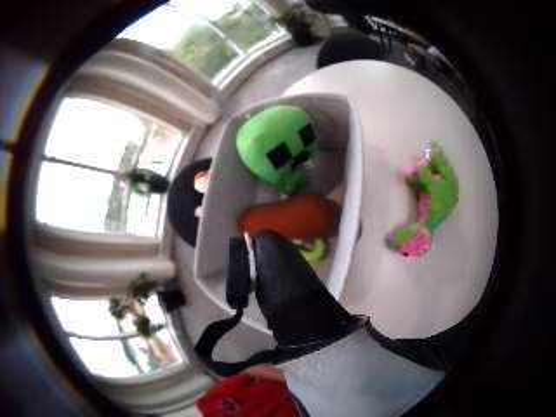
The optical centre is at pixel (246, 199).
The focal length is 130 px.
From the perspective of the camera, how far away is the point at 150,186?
1736 millimetres

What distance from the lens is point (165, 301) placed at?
135.7cm

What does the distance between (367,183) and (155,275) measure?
7.895 feet

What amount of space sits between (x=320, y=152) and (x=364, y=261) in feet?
0.89

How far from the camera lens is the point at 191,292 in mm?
1508

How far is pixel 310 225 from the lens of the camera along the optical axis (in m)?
0.23

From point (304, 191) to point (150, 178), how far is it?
2.16 metres

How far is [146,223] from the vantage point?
202.5 cm

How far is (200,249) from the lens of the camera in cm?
24.9

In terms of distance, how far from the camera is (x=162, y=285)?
1.65 m

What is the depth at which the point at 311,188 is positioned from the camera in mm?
293

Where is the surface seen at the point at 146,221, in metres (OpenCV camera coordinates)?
(-1.788, 0.388, 2.028)

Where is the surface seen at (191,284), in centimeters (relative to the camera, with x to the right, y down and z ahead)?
(-74.2, 113.5, 153.8)

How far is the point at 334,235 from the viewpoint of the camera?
245 mm

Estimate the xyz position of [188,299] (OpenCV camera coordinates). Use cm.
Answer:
(-83.6, 142.6, 153.0)

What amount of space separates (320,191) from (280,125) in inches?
6.81

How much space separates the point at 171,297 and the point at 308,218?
2.17 m
